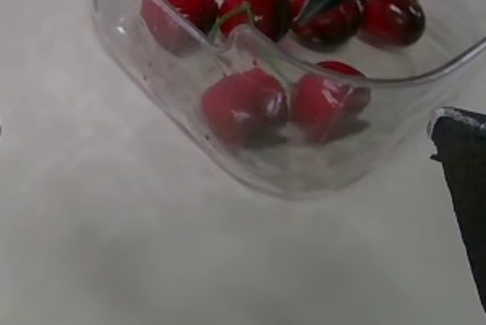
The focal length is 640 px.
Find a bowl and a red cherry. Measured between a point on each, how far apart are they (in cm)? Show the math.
Bowl: pixel (297, 128), depth ~ 23.1 cm
Red cherry: pixel (394, 16), depth ~ 28.3 cm
Difference in the image plane ~ 7.1 cm
Depth difference = 28.3 - 23.1 = 5.2 cm
Straight-line distance = sqrt(difference in the image plane**2 + depth difference**2) = sqrt(7.1**2 + 5.2**2) = 8.8 cm
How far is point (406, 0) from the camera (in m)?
0.28
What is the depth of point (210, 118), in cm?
24.4
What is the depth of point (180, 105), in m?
0.25
